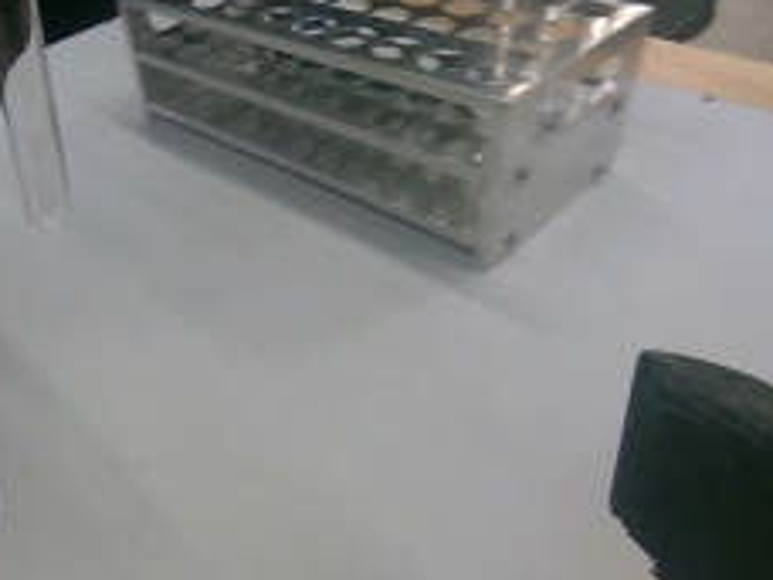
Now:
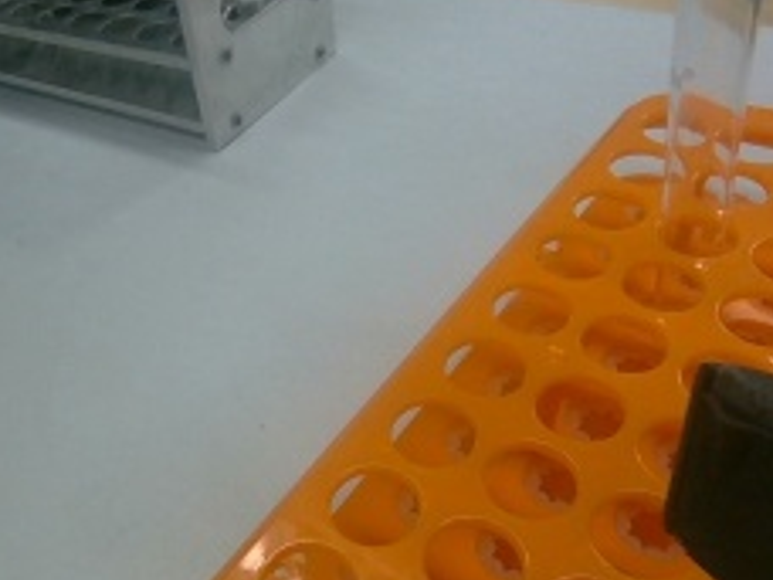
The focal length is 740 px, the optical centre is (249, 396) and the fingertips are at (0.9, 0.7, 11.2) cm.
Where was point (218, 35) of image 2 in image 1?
[522, 153]
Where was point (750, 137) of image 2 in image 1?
out of view
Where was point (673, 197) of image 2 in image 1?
out of view
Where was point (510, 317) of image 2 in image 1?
out of view
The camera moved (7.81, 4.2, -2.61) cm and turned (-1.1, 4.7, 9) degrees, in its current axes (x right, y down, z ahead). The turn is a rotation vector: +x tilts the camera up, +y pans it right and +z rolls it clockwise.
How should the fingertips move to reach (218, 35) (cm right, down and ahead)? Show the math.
Same point in image 1: (522, 153)
Lens distortion: small
Without the rotation = (522, 153) rotated by (1.1, -4.7, -9) degrees = (416, 109)
Parallax in x = 416 - 218 = 198 px
Pixels from centre = 416 - 249 = 167 px
Depth = (focal length * move right - pixels from centre * move ahead) / parallax = (740 * 7.81 - 167 * (-2.61)) / 198 = (5779.4 - (-435.87)) / 198 = 6215.27 / 198 = 31.4 cm
Right of the camera = (x - centre x) * depth / focal length = (218 - 249) * 31.4 / 740 = -1.3 cm
Down from the camera = (y - centre y) * depth / focal length = (35 - 396) * 31.4 / 740 = -15.3 cm
From the fingertips = (right, down, depth) - fingertips = (-1.3, -15.3, 31.4) - (0.9, 0.7, 11.2) = (-2.2, -16.0, 20.2) cm
Between the fingers? no
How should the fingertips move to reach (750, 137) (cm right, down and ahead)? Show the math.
Same point in image 1: out of view, so can't triangulate
Depth ≈ 20.9 cm
Right of the camera ≈ 14.3 cm
Down from the camera ≈ -7.4 cm
From the fingertips = (right, down, depth) - fingertips = (14.3, -7.4, 20.9) - (0.9, 0.7, 11.2) = (13.4, -8.1, 9.7) cm
Between the fingers? no
